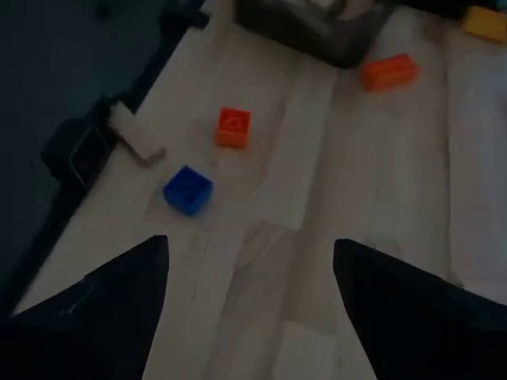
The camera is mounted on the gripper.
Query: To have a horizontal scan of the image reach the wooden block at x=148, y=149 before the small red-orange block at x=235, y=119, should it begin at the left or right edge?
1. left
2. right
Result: 1
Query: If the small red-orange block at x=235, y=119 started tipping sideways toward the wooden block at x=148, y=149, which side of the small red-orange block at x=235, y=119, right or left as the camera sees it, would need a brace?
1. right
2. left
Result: 2
